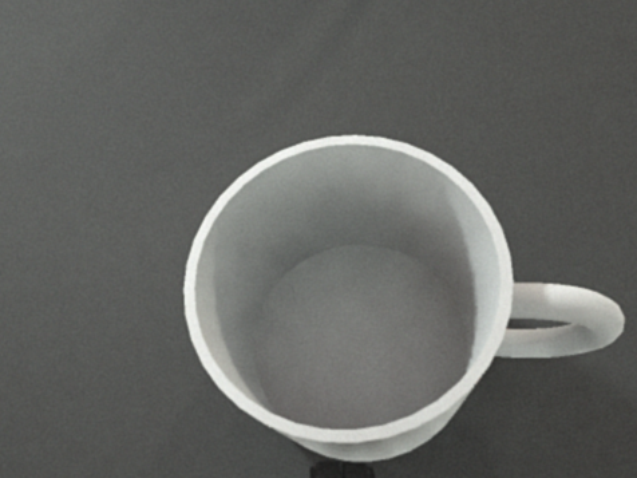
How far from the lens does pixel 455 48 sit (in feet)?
0.915

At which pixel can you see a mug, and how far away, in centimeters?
[366,296], 22.6 centimeters

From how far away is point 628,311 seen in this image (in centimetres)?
21.5

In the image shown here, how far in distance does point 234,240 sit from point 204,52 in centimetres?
15.7

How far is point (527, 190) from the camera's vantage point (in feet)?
0.793

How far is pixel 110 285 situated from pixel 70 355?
0.114 feet

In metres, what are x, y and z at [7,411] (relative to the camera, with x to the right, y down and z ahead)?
(-0.133, 0.074, 0.228)

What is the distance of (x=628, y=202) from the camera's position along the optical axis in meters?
0.234

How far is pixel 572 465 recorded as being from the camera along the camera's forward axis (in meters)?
0.194

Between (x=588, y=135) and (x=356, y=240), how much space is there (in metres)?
0.112

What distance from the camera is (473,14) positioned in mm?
287

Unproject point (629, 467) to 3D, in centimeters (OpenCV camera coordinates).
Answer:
(10.7, 7.9, 19.2)

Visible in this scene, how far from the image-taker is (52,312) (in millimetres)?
245

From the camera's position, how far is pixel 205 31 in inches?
12.06
